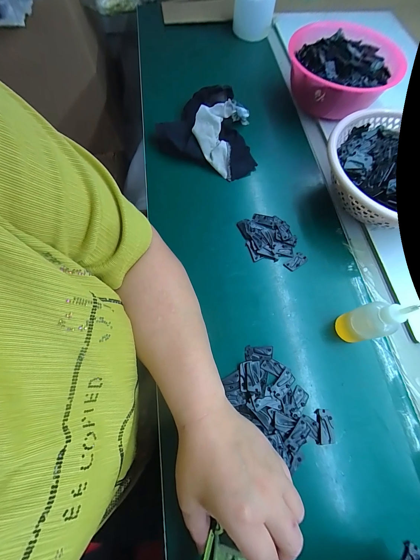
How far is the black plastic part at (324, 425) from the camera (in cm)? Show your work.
Endpoints: (323, 409), (325, 445)
True span ~ 4.1 cm
Apparent span = sqrt((325 - 323)**2 + (445 - 409)**2) = 36 px
Focal length ~ 240 px
Depth = focal length * true span / apparent span = 240 * 4.1 / 36 = 27.3 cm
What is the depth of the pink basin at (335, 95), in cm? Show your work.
Endpoints: (290, 69), (407, 69)
True span ~ 21.0 cm
Apparent span = 407 - 290 = 117 px
Depth = focal length * true span / apparent span = 240 * 21.0 / 117 = 43.1 cm
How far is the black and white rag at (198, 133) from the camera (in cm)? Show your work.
Endpoints: (153, 139), (244, 140)
True span ~ 15.9 cm
Apparent span = sqrt((244 - 153)**2 + (140 - 139)**2) = 91 px
Depth = focal length * true span / apparent span = 240 * 15.9 / 91 = 41.9 cm
